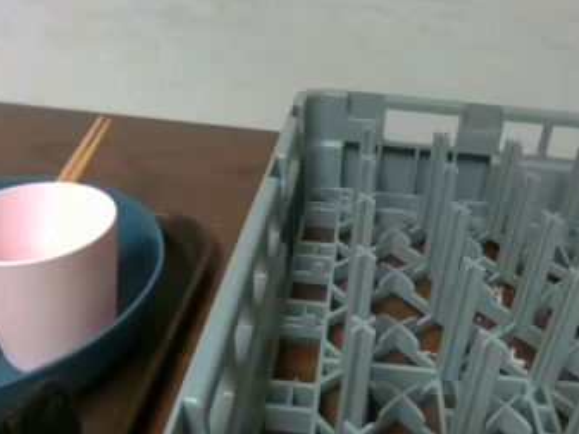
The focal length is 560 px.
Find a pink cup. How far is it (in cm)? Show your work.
Pixel: (31, 238)
Opposite edges: (11, 188), (89, 338)
Size in pixels = sqrt((89 - 11)^2 + (338 - 188)^2) = 169 px
Real size: about 8.9 cm
Depth = focal length * real size / size in pixels = 560 * 8.9 / 169 = 29.5 cm
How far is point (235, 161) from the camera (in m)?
0.544
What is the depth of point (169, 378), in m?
0.313
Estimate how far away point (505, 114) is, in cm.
41.7
